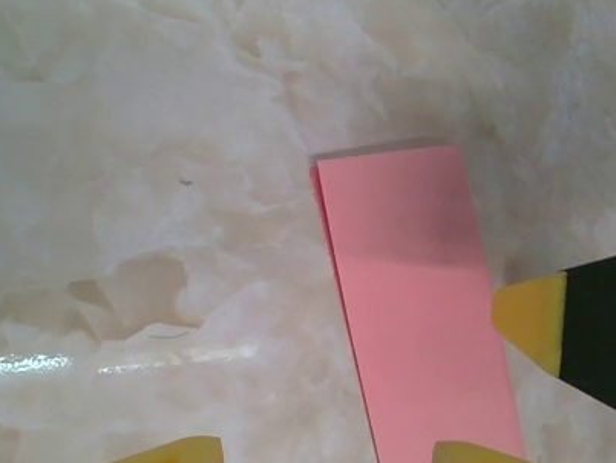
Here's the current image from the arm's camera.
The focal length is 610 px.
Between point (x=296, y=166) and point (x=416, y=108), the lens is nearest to point (x=296, y=166).
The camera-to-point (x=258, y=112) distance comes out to 24.1cm.
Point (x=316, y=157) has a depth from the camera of 25.5cm.
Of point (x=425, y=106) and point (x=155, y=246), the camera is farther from point (x=425, y=106).
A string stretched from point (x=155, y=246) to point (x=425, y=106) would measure 16.1cm.
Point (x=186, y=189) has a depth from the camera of 21.7cm.
